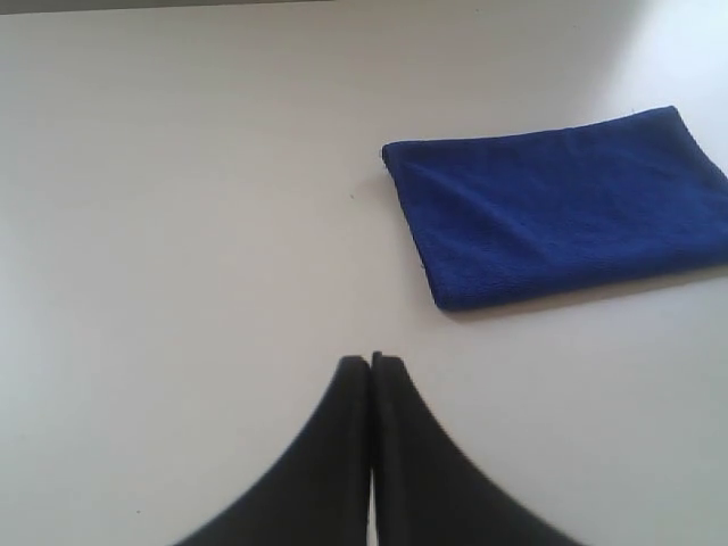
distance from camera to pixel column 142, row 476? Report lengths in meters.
approximately 0.305m

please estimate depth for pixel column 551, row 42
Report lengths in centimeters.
approximately 65.6cm

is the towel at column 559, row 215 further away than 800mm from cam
no

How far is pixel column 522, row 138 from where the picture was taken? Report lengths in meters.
approximately 0.506m

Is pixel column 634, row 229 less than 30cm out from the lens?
no

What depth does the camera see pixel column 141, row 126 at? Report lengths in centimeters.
approximately 51.2cm

